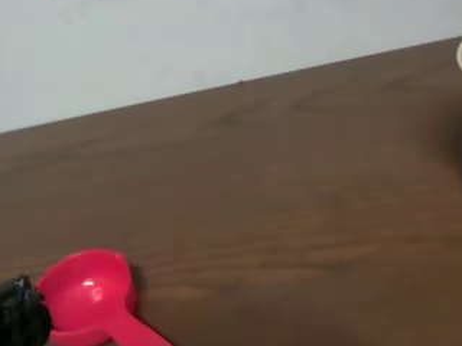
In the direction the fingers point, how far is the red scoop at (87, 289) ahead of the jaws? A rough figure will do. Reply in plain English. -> To be level with the red scoop at (87, 289), the gripper must still advance 18 cm.
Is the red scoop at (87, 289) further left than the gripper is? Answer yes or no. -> Yes
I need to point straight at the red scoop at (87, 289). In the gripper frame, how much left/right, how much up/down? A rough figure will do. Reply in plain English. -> The in-plane displacement from the gripper axis to the red scoop at (87, 289) amounts to 13 cm to the left and 16 cm down.
